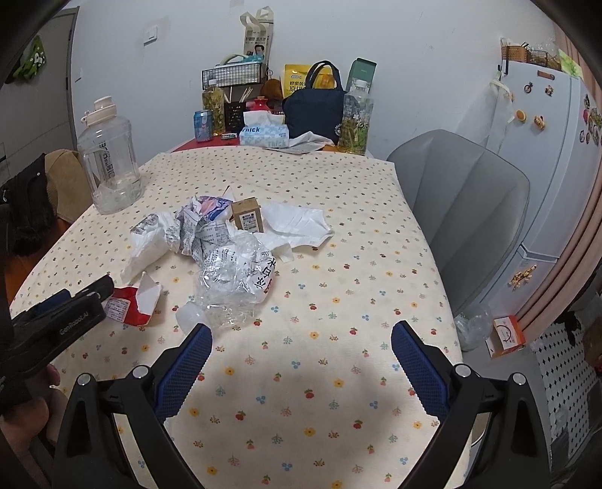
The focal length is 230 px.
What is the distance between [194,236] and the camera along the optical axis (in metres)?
0.21

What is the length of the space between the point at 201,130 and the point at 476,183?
860 mm

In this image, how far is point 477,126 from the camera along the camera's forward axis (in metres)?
0.76

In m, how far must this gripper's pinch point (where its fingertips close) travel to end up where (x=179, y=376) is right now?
0.08

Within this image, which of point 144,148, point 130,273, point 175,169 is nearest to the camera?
point 130,273

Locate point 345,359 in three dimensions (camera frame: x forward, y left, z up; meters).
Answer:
(0.183, -0.039, -0.087)

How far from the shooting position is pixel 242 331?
19.6 cm

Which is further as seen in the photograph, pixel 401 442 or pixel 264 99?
pixel 264 99

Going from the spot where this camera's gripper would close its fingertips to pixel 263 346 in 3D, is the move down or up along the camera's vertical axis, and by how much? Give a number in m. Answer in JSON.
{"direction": "down", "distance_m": 0.040}

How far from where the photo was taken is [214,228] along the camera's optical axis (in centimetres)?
23.8

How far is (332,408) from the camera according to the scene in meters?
0.15

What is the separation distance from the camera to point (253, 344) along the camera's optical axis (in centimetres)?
18.8

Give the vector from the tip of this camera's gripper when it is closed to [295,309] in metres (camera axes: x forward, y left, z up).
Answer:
(0.090, 0.007, -0.013)

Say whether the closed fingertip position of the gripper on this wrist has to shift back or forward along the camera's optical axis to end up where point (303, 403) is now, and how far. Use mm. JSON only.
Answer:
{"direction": "forward", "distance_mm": 23}

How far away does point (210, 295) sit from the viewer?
0.629ft

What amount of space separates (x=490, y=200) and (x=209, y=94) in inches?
37.55

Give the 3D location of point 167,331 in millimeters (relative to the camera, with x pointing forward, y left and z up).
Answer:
(185, 126, -70)

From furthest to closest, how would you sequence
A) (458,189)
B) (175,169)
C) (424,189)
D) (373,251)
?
1. (424,189)
2. (458,189)
3. (175,169)
4. (373,251)

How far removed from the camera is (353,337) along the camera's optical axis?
0.20 meters

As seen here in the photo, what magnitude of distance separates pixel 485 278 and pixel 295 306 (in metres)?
0.46

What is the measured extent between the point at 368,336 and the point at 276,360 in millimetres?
87

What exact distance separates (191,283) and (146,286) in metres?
0.06

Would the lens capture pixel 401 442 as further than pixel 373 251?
No

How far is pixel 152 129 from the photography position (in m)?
0.91

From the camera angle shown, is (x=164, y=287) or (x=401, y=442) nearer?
(x=401, y=442)

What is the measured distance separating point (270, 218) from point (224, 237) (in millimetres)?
76

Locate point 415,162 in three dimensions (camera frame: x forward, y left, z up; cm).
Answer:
(60.2, -35.1, 29.2)
